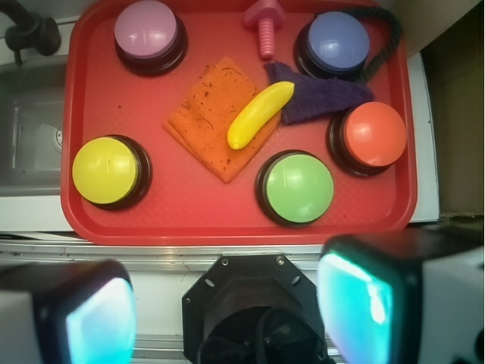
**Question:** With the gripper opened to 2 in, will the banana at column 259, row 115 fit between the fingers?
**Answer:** Yes

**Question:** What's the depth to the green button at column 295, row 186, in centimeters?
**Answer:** 25.3 cm.

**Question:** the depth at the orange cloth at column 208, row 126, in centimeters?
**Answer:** It's roughly 27.0 cm from the lens.

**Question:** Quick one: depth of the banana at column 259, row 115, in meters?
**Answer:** About 0.254 m.

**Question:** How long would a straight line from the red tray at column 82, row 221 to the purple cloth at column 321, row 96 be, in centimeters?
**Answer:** It comes to 29.7 cm.

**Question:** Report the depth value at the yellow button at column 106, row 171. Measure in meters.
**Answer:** The yellow button at column 106, row 171 sits about 0.250 m away.

